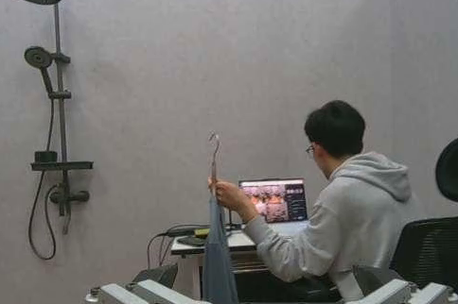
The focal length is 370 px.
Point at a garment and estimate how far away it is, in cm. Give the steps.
Location: (361, 211)
Endpoints: (278, 276), (411, 191)
Size in pixels = √((411 − 278)² + (276 − 191)²) = 158 px
Actual size ≈ 47.4 cm
Depth = focal length × actual size / size in pixels = 370 × 47.4 / 158 = 111.0 cm
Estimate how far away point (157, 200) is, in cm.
205.2
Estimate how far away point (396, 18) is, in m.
2.098
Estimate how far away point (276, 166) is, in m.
2.120
